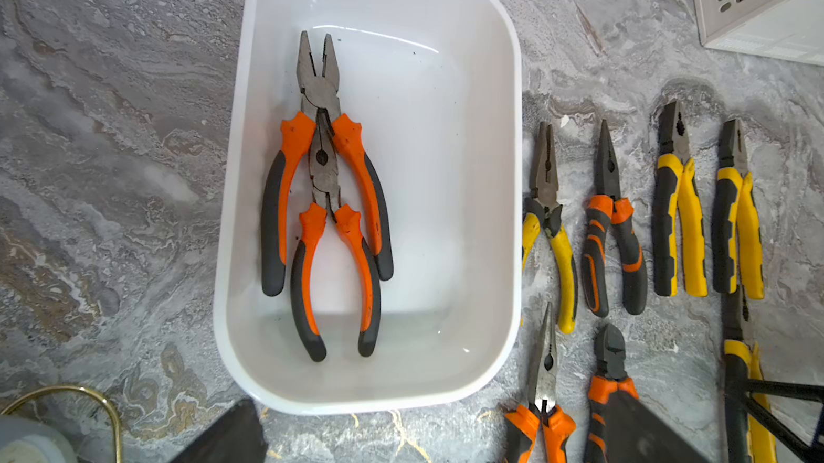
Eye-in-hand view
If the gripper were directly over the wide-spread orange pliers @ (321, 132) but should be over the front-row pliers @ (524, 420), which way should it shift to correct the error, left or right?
Right
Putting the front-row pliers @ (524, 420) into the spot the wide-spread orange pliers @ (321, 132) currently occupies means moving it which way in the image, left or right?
Left
